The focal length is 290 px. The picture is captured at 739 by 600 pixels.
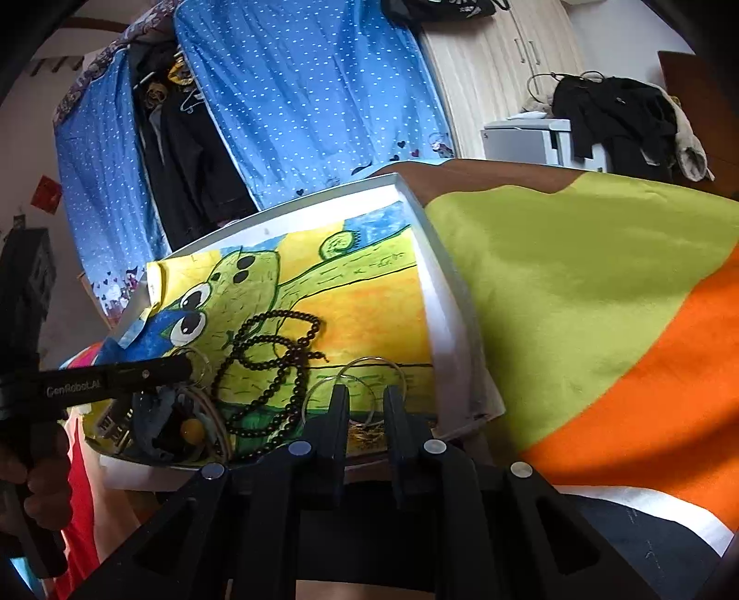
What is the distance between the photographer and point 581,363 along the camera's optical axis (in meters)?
0.114

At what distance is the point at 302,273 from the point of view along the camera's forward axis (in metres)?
0.247

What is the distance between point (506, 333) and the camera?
14.8 cm

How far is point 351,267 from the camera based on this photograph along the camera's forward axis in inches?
9.26

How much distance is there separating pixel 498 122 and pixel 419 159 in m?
0.305

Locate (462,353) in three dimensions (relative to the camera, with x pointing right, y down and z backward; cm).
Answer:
(5.5, 1.8, -15.2)

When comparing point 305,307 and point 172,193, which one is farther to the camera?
point 172,193

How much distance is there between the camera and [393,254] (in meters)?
0.232

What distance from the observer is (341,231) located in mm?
270

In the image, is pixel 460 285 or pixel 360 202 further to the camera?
pixel 360 202

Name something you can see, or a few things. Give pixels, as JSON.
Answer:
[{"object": "gold chain", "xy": [364, 431]}]

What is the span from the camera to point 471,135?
28.84 inches

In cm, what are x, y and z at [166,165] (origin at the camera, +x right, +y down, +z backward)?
(-70.5, -55.2, -70.9)

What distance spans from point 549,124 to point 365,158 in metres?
0.516

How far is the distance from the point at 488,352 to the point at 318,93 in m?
0.869

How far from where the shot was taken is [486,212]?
0.219 m

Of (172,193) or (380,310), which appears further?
(172,193)

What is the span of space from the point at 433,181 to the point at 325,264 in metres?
0.166
